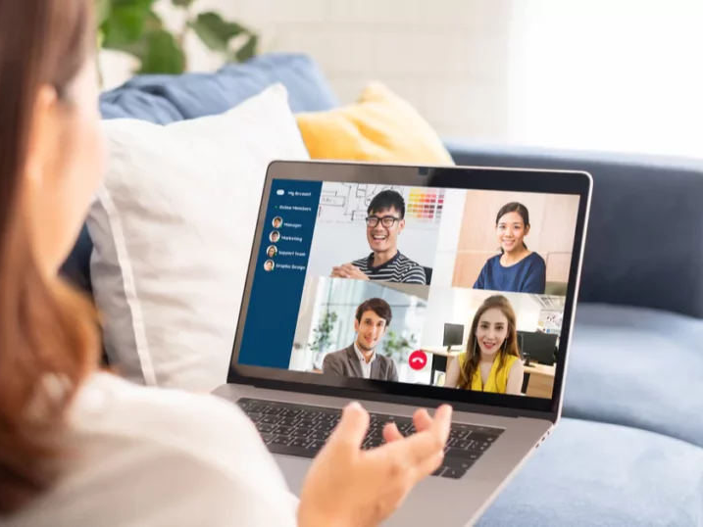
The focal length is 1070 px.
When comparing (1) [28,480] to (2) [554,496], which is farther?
(2) [554,496]

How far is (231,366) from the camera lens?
1143 mm

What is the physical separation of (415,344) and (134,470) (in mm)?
649

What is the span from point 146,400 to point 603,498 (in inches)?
30.5

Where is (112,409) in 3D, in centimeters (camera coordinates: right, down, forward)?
(-11, 7, 48)

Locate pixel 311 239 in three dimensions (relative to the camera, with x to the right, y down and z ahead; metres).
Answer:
(-0.04, -0.03, 1.15)

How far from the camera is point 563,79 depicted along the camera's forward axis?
9.16ft

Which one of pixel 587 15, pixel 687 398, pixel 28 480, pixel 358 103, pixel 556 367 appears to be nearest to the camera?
pixel 28 480

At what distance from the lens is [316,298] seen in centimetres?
113

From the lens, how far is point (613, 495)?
1.16m

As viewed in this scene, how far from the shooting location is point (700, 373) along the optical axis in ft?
5.42

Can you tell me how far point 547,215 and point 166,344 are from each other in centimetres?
42

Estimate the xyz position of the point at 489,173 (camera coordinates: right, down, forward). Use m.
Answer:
(0.15, -0.09, 1.13)

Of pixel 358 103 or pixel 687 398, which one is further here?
pixel 358 103

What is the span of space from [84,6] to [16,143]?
7cm

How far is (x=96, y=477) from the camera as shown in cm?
45

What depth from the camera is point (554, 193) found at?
111cm

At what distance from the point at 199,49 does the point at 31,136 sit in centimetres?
279

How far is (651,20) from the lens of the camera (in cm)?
271

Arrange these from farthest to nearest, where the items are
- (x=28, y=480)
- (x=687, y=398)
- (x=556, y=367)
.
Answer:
(x=687, y=398)
(x=556, y=367)
(x=28, y=480)

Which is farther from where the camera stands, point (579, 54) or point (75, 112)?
point (579, 54)

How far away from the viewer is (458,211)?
1.12 metres

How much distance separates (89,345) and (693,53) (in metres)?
2.48
